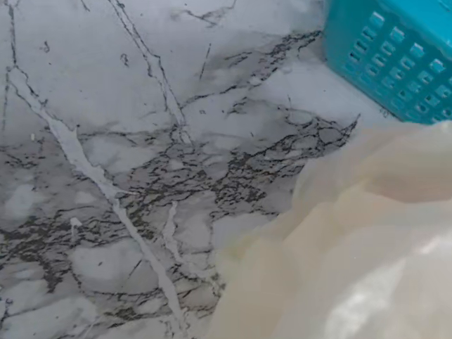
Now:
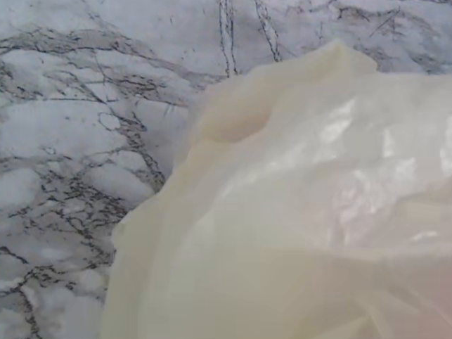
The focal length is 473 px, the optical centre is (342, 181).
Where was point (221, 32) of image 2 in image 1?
out of view
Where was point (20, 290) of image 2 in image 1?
out of view
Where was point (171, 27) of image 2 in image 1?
out of view
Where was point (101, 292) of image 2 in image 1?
out of view
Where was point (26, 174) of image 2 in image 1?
out of view
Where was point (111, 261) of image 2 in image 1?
out of view
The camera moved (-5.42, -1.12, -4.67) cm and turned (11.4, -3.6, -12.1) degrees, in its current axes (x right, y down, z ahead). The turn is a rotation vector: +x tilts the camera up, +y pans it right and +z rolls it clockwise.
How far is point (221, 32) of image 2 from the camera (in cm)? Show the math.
Same point in image 1: out of view, so can't triangulate
Estimated depth ≈ 30.4 cm
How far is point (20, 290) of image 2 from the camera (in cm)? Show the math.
Same point in image 1: out of view, so can't triangulate
Estimated depth ≈ 21.4 cm
